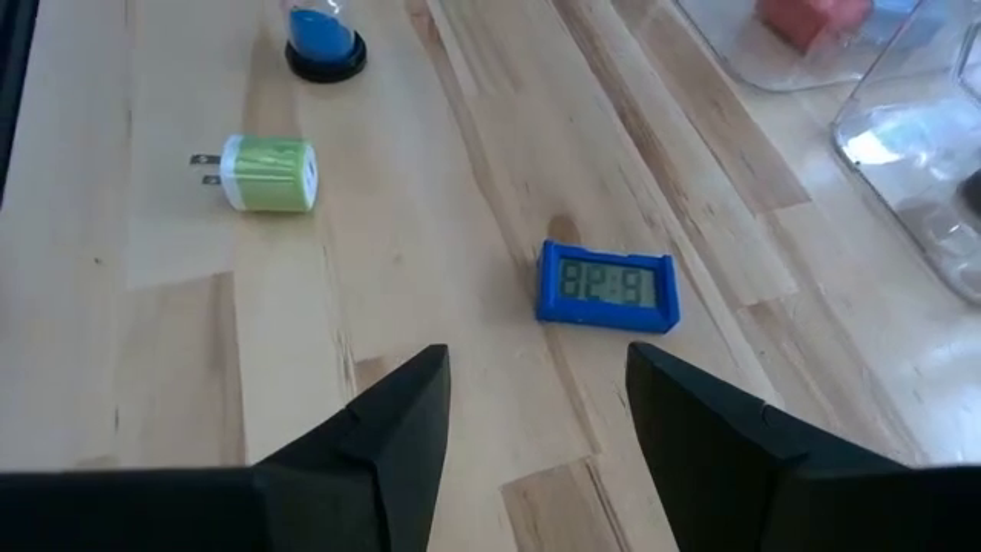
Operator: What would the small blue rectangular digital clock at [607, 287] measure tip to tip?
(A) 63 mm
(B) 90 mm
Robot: (A) 63 mm
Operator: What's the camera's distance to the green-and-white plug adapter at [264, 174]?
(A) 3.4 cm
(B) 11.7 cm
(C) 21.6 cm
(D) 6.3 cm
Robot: (C) 21.6 cm
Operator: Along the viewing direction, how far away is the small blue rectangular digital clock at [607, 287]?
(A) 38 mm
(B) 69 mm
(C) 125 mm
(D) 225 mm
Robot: (D) 225 mm
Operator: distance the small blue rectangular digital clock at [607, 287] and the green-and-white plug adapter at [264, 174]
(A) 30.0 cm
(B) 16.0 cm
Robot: (B) 16.0 cm
